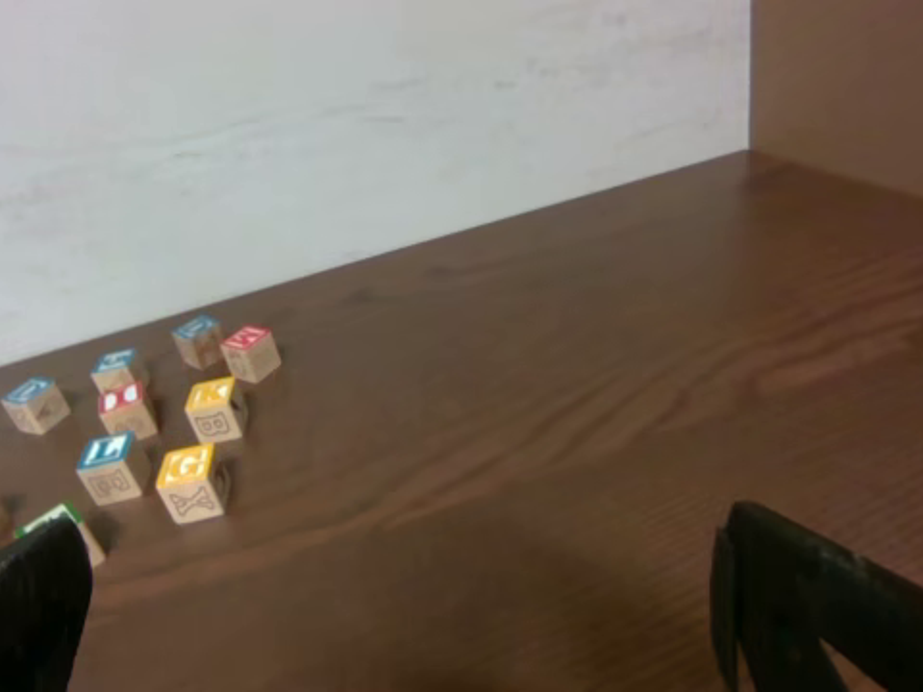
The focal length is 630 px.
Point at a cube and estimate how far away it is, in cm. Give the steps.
Pixel: (35, 404)
Endpoints: (22, 384), (51, 427)
Apparent size = √((51 − 22)² + (427 − 384)²) = 52 px
Actual size ≈ 3.9 cm
Distance from the camera = focal length × actual size ÷ apparent size = 630 × 3.9 ÷ 52 = 47.2 cm
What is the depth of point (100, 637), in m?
0.301
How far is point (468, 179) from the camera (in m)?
0.619
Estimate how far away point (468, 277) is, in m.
0.552
